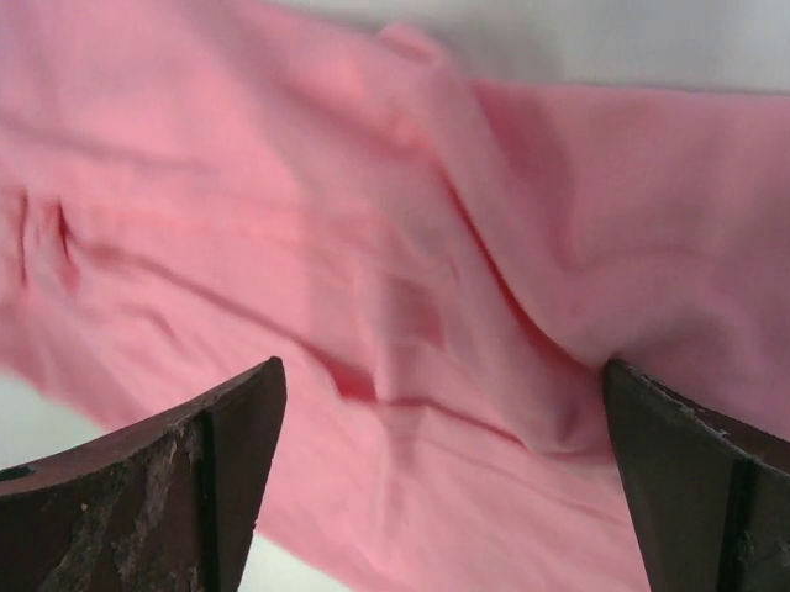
the cloth at [241, 188] left/right of gripper: left
